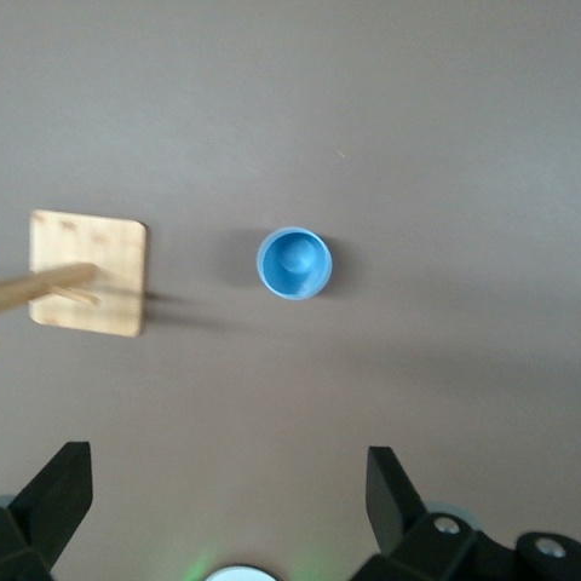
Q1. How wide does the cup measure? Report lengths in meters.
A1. about 0.094 meters

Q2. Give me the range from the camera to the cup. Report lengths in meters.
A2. about 0.615 meters

